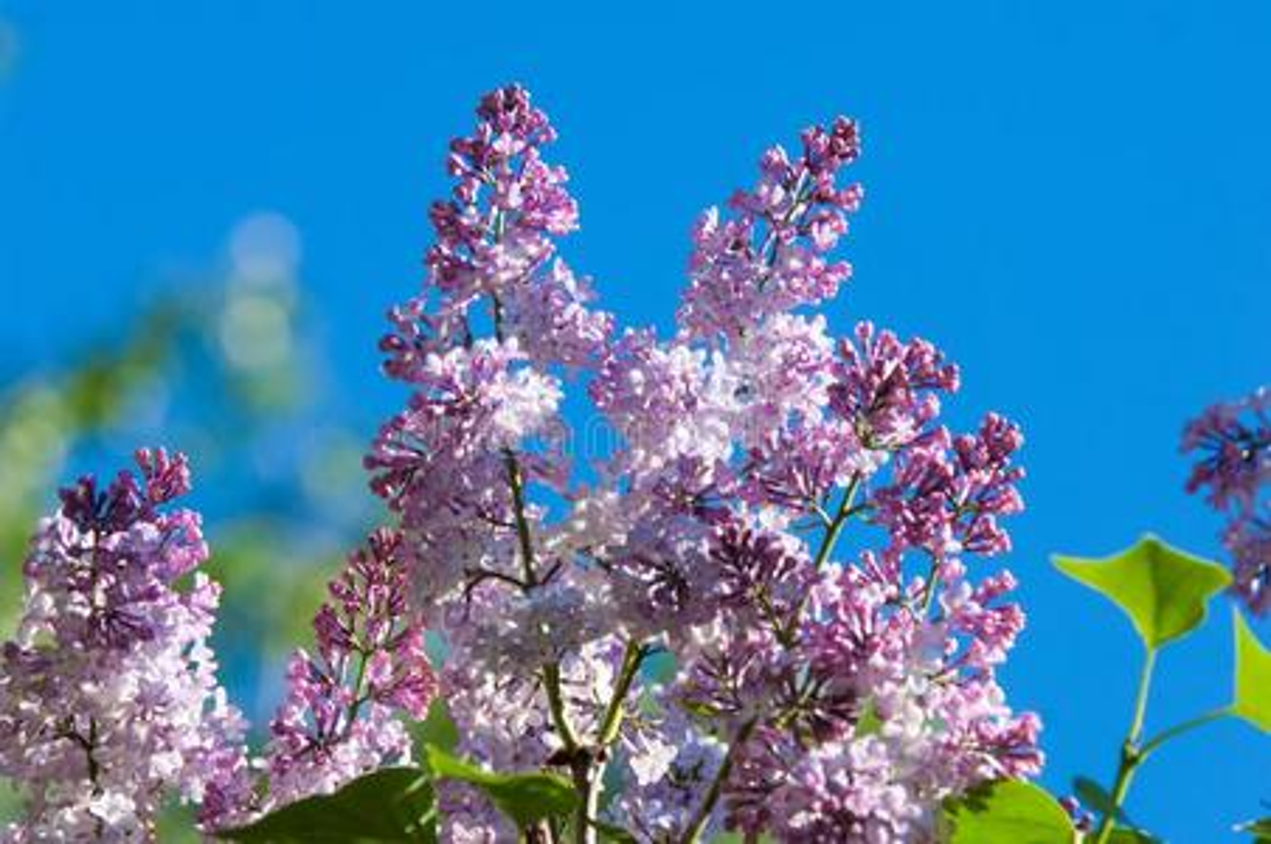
Prompt: How far does the point at column 662, row 392 lie from the point of view of this shot? Tell me briefly.
Response: Depth: 98.8 cm.

Prompt: For this image, determine the depth of the green leaf at column 1154, row 586. Tell me briefly.
Response: Estimated at 90.8 cm.

Prompt: What's the 3D distance the green leaf at column 1154, row 586 to the point at column 302, row 699? Tell me briefly.
Response: Roughly 28.3 cm.

Prompt: Estimate depth: the point at column 507, row 206. Tell me briefly.
Response: Looks like 104.0 cm.

Prompt: Estimate the camera's range to the point at column 302, row 699. Tell me briefly.
Response: Somewhere near 103.7 cm.

Prompt: How much distance separates the camera from the point at column 153, row 640? Tell me briefly.
Response: Roughly 101.5 cm from the viewpoint.

